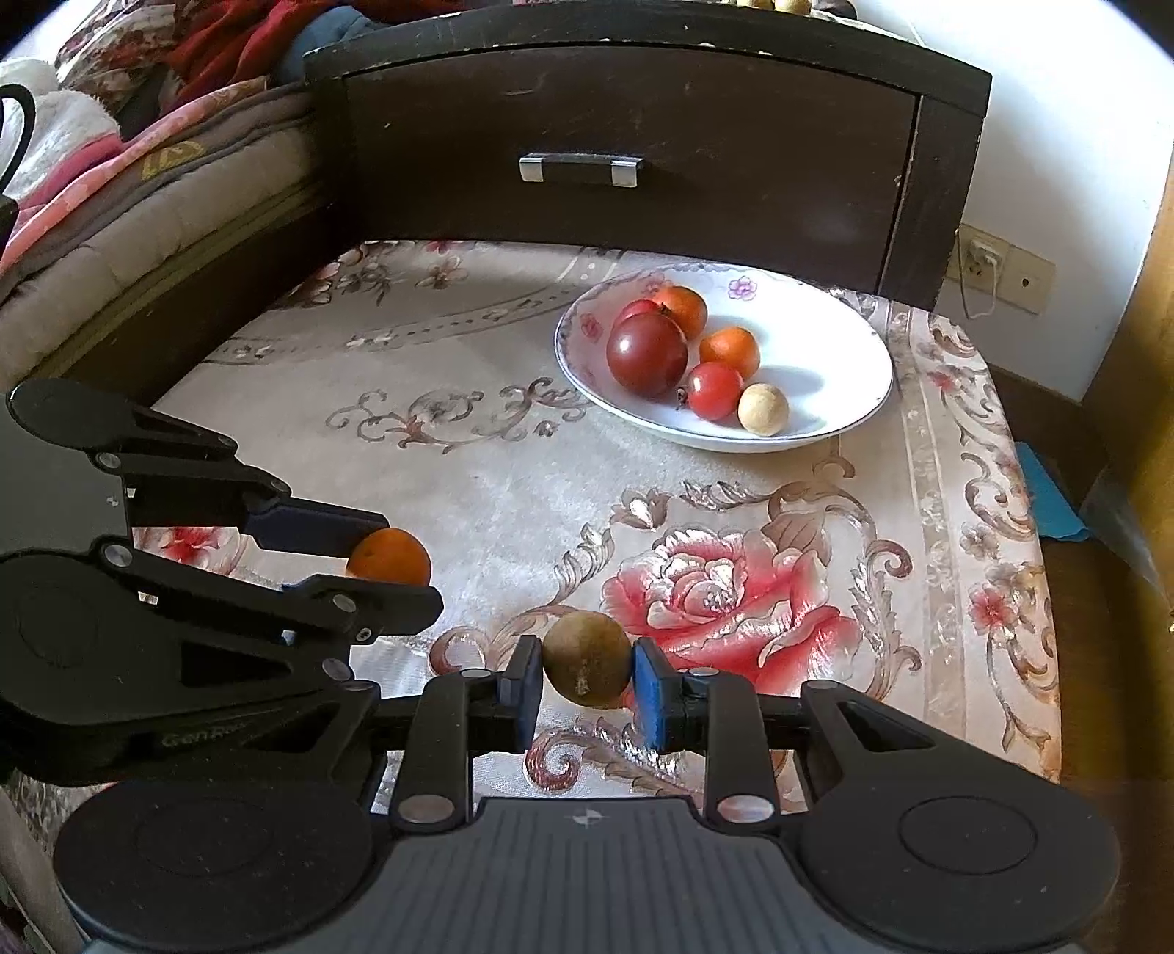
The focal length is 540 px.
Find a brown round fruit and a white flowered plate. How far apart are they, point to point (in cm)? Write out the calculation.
Brown round fruit: pixel (585, 647), depth ≈ 13.5 cm
White flowered plate: pixel (825, 356), depth ≈ 29.1 cm
Offset across the image ≈ 19.0 cm
Depth offset = 29.1 - 13.5 = 15.6 cm
Distance = sqrt(offset across the image^2 + depth offset^2) = sqrt(19.0^2 + 15.6^2) = 24.6 cm
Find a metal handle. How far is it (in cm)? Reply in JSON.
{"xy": [540, 166], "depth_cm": 33.9}
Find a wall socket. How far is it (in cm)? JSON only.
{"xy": [1025, 276], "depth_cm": 53.7}
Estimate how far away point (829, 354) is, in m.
0.29
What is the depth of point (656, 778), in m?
0.16
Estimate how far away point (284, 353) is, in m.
0.35
